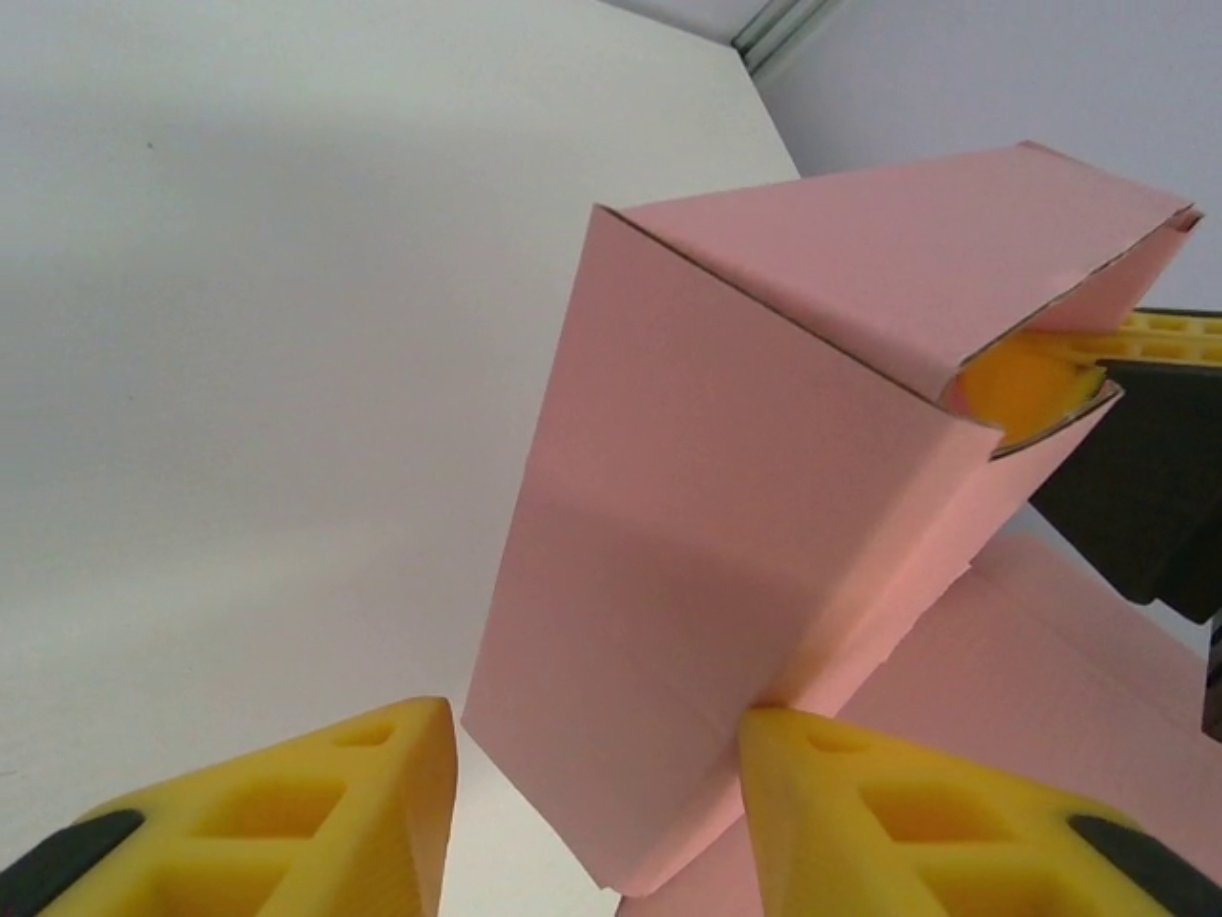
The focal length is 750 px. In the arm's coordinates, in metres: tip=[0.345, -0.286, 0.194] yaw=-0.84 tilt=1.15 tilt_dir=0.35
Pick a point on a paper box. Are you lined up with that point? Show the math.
Paper box: pixel (757, 491)
Going straight down, the gripper lands at: (214, 832)
Offset right in the picture ≈ -0.007 m (as if seen from straight overhead; perspective puts the point's pixel right of the landing spot)
Offset up in the picture ≈ 0.019 m
Picture right, in the arm's axes = (cos(yaw), sin(yaw)) = (cos(-0.84), sin(-0.84)) = (0.667, -0.745)
Picture up, in the arm's axes = (-sin(yaw), cos(yaw)) = (0.745, 0.667)
Move = offset right × picture right + offset up × picture up = -0.007 × (0.667, -0.745) + 0.019 × (0.745, 0.667) = (0.009, 0.018) m
Target = tip + move = (0.345, -0.286) + (0.009, 0.018) = (0.354, -0.268) m
Distance to move = √(0.009² + 0.018²) = 0.02012 m
Lined up (within 0.02 m)? 0.02012 ≥ 0.02, so no
